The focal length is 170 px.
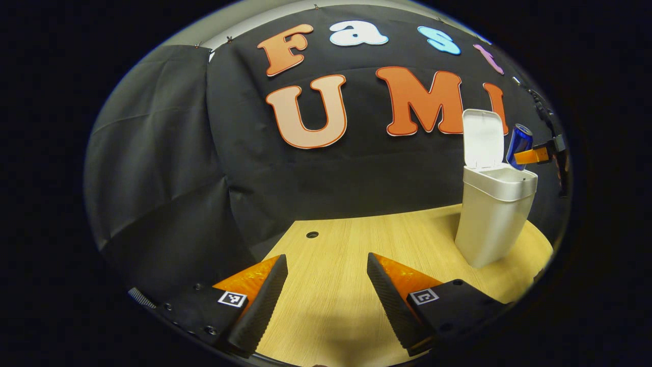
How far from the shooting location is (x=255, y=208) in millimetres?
714

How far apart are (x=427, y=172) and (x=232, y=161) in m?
0.824

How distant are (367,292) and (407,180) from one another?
48.6 cm

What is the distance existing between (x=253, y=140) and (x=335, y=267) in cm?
63.6

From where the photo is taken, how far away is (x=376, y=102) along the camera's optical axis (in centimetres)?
49.3

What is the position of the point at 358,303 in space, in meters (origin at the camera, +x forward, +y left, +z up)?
(0.291, -0.080, -0.317)

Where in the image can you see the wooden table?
(336, 255)

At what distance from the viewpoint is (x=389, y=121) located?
515mm

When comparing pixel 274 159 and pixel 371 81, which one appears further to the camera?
pixel 274 159

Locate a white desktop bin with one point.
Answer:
[493, 214]

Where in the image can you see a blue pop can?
(519,145)

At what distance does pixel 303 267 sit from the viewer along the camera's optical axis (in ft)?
1.494

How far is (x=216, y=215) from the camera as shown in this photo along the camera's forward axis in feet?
1.899

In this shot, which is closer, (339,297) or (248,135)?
(339,297)

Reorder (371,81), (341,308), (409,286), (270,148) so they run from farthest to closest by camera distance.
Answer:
(270,148) > (371,81) > (341,308) > (409,286)

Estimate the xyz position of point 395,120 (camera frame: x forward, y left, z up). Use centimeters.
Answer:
(50.5, -25.0, 27.3)

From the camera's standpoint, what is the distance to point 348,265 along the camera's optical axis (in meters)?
0.439

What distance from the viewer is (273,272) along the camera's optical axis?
0.346 ft

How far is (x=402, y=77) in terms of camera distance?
0.413m

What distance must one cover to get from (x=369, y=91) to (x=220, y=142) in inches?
25.71
